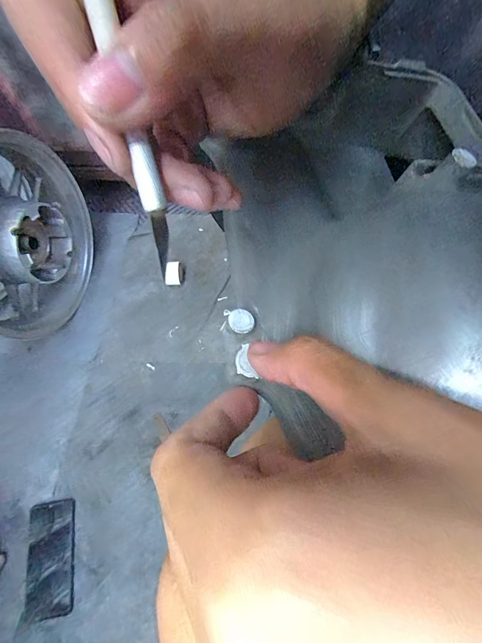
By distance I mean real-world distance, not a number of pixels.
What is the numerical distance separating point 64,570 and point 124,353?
1.248 ft

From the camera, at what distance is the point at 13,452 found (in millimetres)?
605

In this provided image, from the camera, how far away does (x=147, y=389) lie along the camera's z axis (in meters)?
0.642

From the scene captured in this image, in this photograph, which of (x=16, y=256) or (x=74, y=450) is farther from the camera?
(x=74, y=450)

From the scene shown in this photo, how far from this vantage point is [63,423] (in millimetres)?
621

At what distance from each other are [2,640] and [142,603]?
0.698 ft

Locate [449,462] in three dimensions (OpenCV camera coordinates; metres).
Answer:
(0.041, 0.028, 0.062)

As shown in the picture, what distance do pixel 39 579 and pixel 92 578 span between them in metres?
0.090

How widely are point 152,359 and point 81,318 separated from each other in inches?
7.69

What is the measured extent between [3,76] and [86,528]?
829mm

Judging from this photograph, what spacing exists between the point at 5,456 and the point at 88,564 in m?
0.256

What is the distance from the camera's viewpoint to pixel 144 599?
510mm

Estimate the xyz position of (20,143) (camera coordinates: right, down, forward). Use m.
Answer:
(-0.376, -0.303, 0.537)

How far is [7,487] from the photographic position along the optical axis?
1.917 feet

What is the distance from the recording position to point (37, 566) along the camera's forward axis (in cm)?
53.3

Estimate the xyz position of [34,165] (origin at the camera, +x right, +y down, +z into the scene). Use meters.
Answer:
(-0.392, -0.295, 0.597)

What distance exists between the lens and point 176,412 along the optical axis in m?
0.616

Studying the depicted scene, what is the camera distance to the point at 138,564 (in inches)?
20.70

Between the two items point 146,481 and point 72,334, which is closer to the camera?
point 146,481

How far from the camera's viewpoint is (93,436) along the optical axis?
61.1cm

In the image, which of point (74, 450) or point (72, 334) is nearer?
point (74, 450)

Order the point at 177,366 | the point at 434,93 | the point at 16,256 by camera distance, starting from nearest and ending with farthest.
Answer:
the point at 434,93 < the point at 16,256 < the point at 177,366

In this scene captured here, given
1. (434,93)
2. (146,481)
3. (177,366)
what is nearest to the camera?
(434,93)
